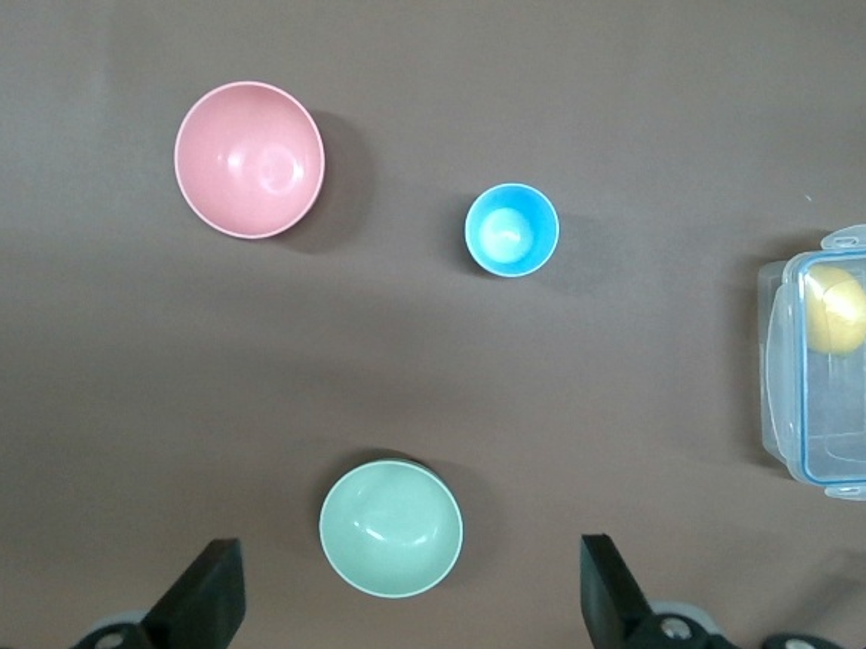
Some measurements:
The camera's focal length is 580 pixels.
Depth-wise, along the approach, the blue bowl located at [512, 227] lies in front of the fingers by 39.8 cm.
For a straight-on approach to the blue bowl located at [512, 227], shift the end effector 7.3 cm to the right and 11.6 cm up.
